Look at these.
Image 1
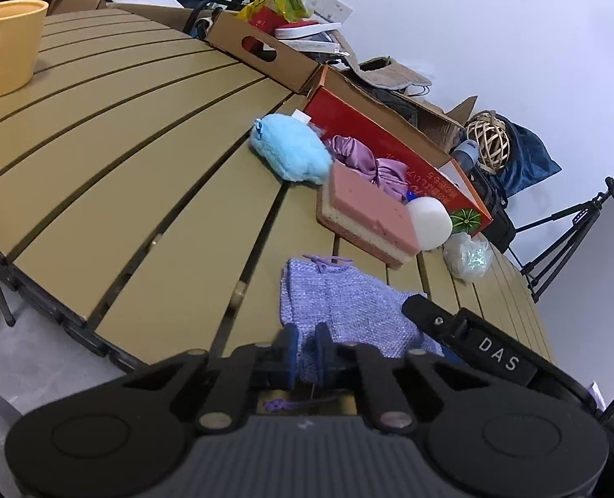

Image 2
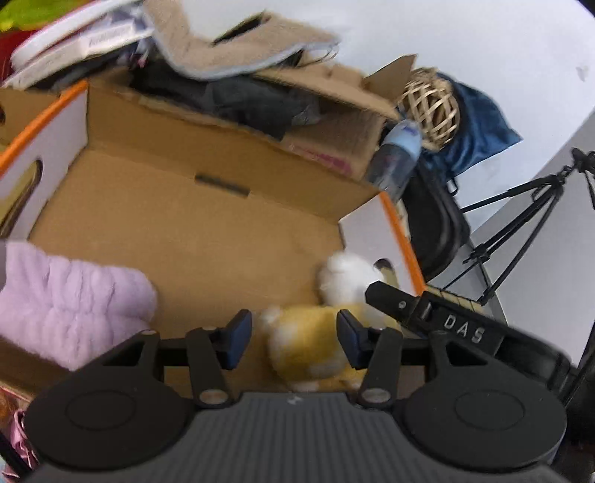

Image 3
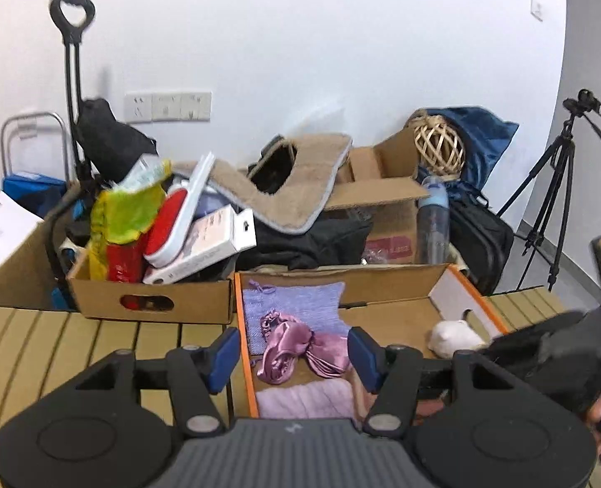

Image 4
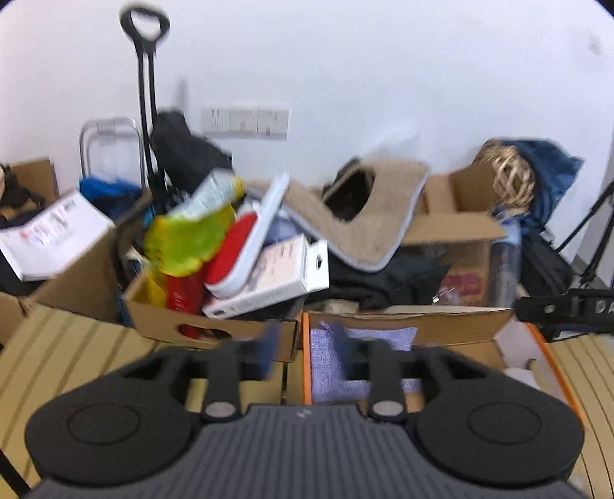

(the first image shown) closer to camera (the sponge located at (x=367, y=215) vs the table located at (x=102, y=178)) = table
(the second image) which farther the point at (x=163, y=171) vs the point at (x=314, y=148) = point at (x=314, y=148)
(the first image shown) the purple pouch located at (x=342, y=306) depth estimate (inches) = 7.1
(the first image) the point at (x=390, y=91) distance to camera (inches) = 24.2
